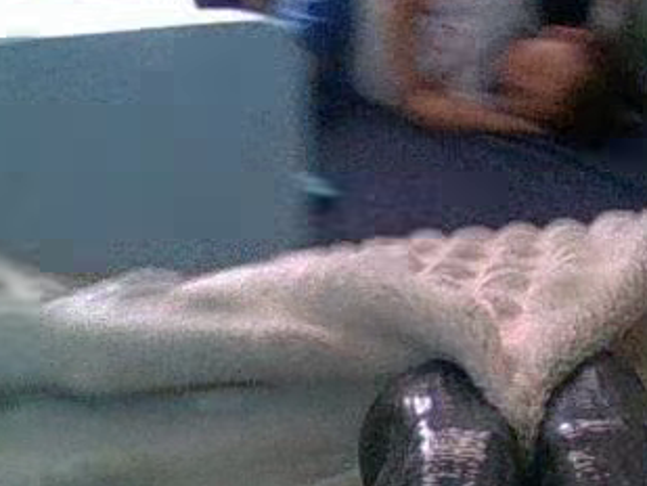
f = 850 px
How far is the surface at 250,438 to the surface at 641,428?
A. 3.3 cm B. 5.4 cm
B.
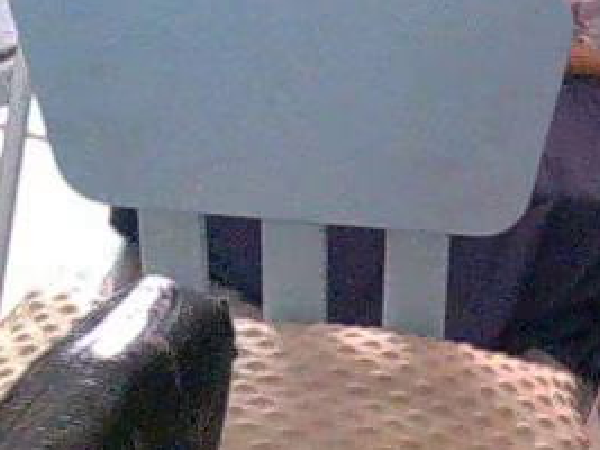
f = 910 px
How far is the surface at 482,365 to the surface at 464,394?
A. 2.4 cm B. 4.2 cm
B.
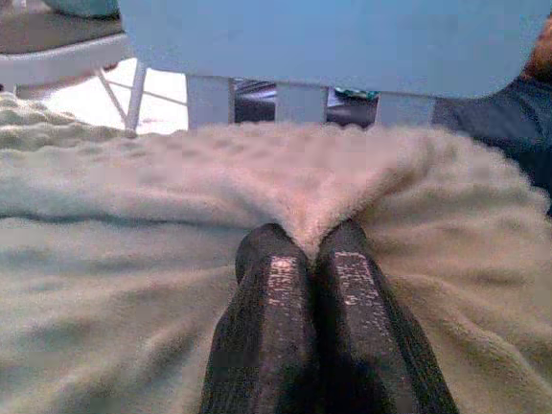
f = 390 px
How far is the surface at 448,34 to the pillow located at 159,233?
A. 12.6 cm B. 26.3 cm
B.
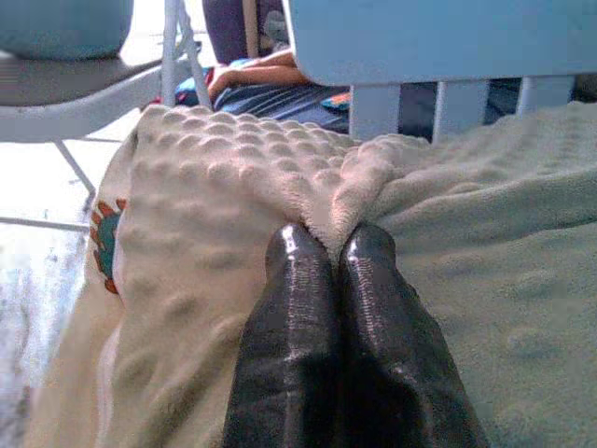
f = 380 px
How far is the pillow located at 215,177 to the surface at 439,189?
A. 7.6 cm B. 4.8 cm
A.
